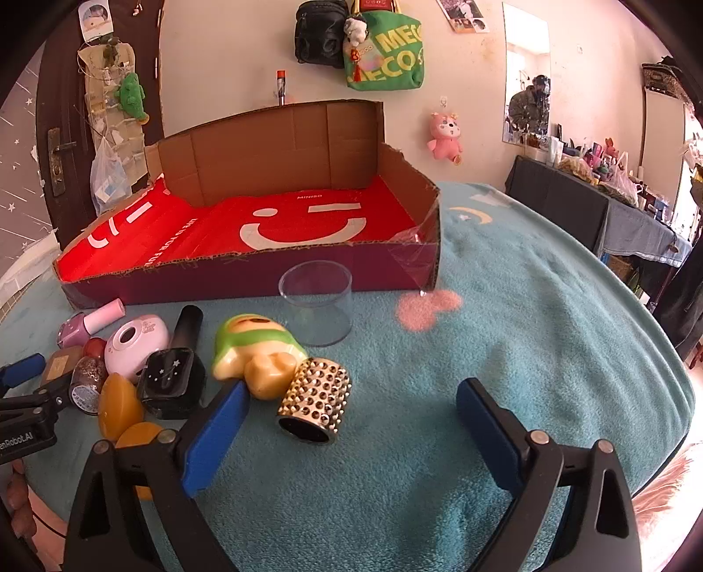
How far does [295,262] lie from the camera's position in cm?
15.8

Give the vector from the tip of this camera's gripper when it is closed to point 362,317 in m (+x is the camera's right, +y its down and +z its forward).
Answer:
(0.005, -0.029, 0.038)

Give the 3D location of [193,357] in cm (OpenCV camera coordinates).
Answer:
(-8.2, 2.7, 12.1)

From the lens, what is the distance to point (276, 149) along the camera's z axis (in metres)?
0.334

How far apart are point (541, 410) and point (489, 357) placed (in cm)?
4.3

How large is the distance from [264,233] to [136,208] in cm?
22.9

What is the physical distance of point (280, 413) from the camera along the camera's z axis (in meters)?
0.095

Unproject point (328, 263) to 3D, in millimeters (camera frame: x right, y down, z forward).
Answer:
(-14, -25, 158)

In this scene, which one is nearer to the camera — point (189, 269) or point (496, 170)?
point (189, 269)

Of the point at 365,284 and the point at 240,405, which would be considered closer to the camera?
the point at 240,405

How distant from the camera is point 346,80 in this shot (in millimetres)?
884

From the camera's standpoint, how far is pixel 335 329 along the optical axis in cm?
14.7

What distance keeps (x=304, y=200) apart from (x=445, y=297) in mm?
257

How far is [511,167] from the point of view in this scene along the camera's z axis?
111.5 cm

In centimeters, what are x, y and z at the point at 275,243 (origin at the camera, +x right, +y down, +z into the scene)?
(-7.3, -5.9, 24.4)

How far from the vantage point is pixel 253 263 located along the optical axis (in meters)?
0.156

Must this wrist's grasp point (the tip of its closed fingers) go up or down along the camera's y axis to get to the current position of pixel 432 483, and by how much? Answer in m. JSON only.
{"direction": "down", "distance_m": 0.035}

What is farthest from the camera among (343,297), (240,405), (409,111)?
(409,111)

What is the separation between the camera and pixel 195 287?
0.170 meters

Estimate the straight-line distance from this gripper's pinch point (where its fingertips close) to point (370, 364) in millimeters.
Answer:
14

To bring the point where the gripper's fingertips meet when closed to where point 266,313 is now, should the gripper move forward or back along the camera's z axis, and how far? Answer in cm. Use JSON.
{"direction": "forward", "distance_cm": 4.4}

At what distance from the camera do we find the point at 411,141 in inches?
42.34

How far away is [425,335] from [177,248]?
0.264 metres

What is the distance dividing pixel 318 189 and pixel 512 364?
353 millimetres

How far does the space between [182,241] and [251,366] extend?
24.3cm

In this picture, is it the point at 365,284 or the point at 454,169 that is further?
the point at 454,169

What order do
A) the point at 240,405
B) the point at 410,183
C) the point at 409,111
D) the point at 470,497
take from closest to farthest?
the point at 470,497 < the point at 240,405 < the point at 410,183 < the point at 409,111
